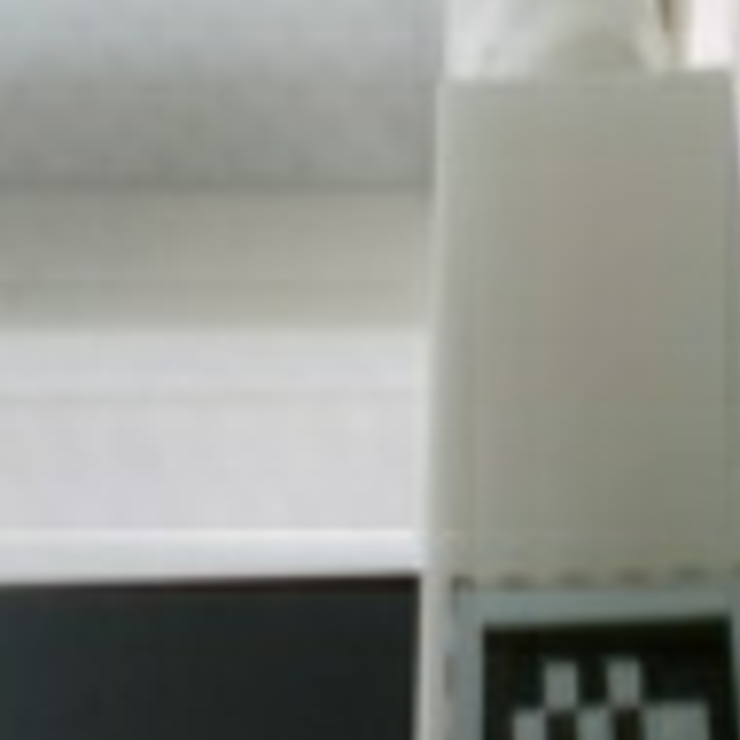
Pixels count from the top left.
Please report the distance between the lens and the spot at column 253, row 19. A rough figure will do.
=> about 21 centimetres
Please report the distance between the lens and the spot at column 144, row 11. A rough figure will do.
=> about 21 centimetres
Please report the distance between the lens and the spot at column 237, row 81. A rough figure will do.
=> about 21 centimetres
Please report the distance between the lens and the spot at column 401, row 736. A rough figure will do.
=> about 26 centimetres
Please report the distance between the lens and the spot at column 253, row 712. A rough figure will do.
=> about 26 centimetres
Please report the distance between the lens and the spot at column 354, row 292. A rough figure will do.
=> about 20 centimetres
